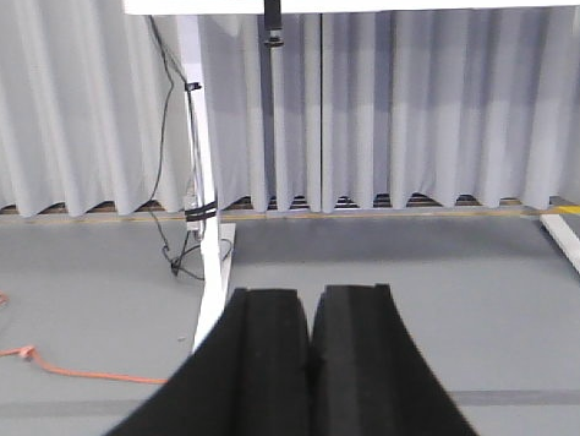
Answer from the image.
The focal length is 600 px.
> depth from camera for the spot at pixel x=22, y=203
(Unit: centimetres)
201.2 cm
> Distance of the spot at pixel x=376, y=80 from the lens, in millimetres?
1840 mm
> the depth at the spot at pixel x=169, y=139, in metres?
1.955 m
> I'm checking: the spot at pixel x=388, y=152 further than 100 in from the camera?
no
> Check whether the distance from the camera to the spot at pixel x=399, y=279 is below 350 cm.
yes
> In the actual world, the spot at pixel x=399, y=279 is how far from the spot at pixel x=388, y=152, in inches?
18.2 in
